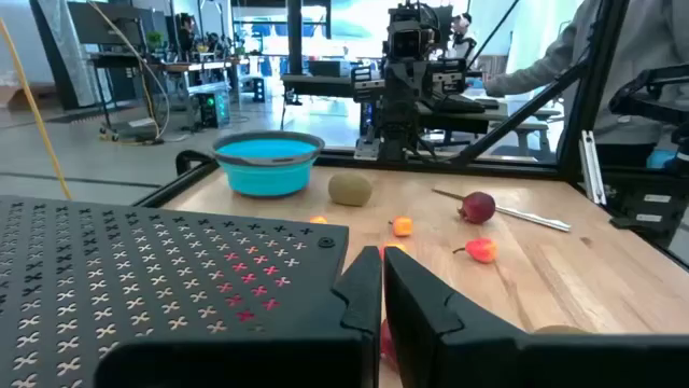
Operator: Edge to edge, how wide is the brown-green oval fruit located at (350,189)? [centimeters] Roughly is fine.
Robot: ~7 centimeters.
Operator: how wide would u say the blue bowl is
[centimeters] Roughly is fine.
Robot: ~15 centimeters.
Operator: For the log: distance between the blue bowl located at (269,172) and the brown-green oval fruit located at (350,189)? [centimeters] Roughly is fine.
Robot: ~13 centimeters.
